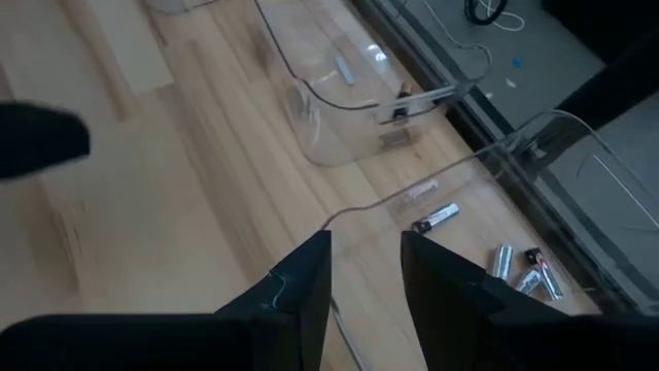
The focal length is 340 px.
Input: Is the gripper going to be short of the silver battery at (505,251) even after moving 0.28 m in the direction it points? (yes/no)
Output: No.
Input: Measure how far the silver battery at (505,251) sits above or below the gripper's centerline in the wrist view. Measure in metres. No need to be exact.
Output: 0.11 m down.
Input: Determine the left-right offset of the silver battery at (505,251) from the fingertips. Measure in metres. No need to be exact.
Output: 0.15 m to the right.
